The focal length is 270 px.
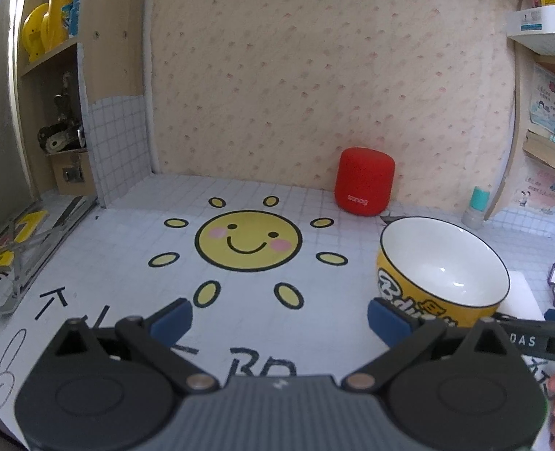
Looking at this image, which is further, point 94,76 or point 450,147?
point 450,147

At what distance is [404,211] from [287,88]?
10.02 inches

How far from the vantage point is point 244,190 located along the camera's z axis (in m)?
0.41

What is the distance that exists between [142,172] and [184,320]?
1.321 feet

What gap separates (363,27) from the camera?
10.99 inches

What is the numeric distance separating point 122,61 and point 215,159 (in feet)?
0.78

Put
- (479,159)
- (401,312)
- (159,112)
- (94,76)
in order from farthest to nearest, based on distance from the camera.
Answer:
1. (159,112)
2. (479,159)
3. (94,76)
4. (401,312)

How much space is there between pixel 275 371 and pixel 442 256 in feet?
0.61

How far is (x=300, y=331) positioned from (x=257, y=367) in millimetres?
46

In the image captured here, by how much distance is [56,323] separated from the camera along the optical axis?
0.17 m

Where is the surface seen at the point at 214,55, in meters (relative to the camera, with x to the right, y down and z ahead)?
(-0.095, -0.256, 0.339)

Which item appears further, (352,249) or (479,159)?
(479,159)

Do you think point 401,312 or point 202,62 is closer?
point 401,312

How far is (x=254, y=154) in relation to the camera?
42.4cm

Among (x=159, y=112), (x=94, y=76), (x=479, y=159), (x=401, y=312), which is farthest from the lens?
(x=159, y=112)

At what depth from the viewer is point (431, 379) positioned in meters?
0.05

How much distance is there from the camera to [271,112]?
0.38 m

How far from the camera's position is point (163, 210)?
349 millimetres

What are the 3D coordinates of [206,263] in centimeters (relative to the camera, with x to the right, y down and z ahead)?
(-7.1, 3.8, 26.0)

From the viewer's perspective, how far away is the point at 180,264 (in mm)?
256

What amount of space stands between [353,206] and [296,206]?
0.262ft

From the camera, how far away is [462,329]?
0.251 feet

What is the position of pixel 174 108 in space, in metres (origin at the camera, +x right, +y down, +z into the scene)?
(-0.172, -0.199, 0.399)
